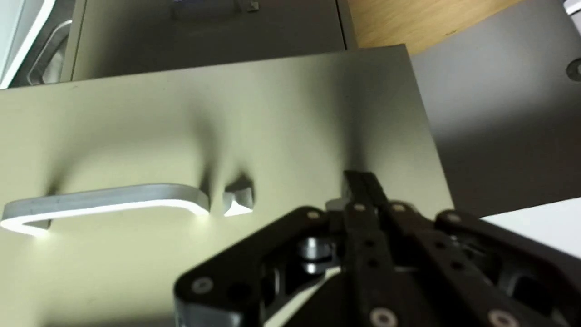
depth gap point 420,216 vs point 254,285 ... 0.036 m
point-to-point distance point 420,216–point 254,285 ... 0.069 m
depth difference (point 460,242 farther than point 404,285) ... 0.028 m
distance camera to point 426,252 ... 0.093 m
